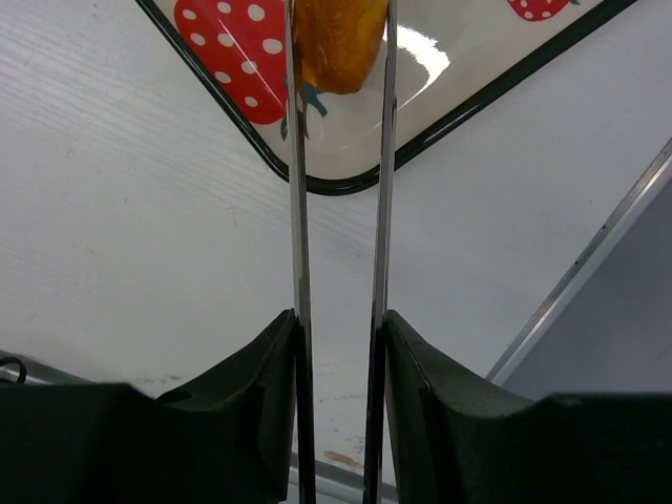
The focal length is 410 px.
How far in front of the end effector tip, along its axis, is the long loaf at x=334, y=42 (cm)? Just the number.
6.5
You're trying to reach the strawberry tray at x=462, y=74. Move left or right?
right
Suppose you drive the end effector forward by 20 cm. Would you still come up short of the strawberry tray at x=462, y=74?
No.
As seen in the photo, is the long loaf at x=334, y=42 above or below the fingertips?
Above.
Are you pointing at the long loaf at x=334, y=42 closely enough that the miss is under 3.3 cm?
No.
